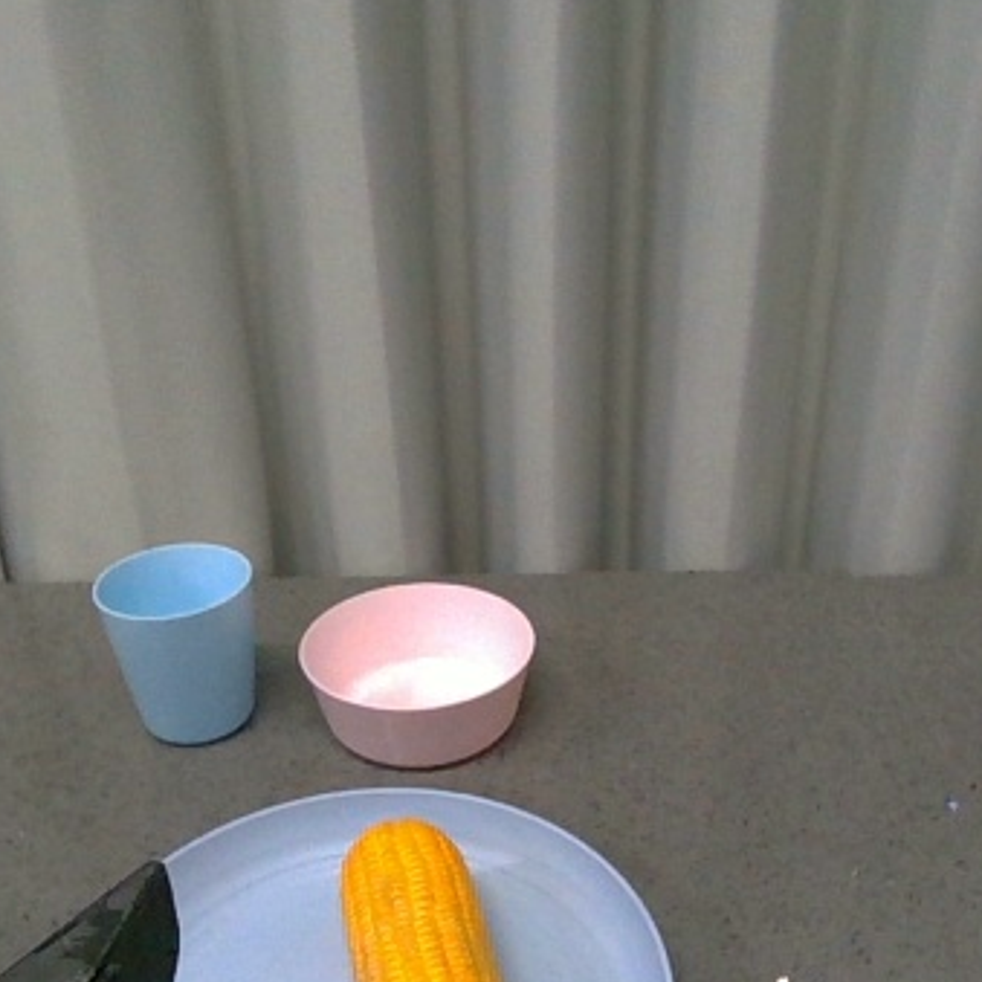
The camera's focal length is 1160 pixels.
If paper is unrolled rightward across the image from beyond both, which of the cup or the corn vanishes under it first? -> the cup
After a 180-degree roll of the camera about its lens axis, is the corn pictured to the right or left of the cup? -> left
In a camera coordinate system whose z axis points into the scene, would the corn sit at a higher z than the cup? -> no
In OpenGL-style texture coordinates with v = 0 at the bottom of the image, which has the smaller v, the corn or the cup? -> the corn
If a torch held at the camera lights two identical objects, which ends up lit more strongly, the corn or the cup? -> the corn
